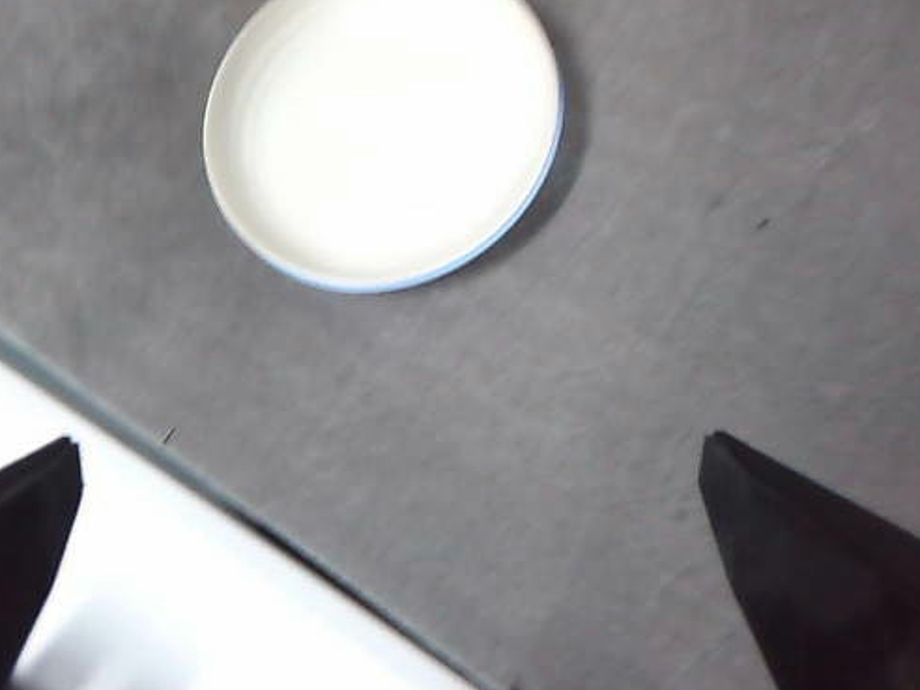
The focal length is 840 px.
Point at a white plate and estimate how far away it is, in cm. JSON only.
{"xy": [386, 103], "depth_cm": 49.4}
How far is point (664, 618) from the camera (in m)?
0.371
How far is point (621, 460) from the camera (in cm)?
39.8
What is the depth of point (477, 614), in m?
0.391
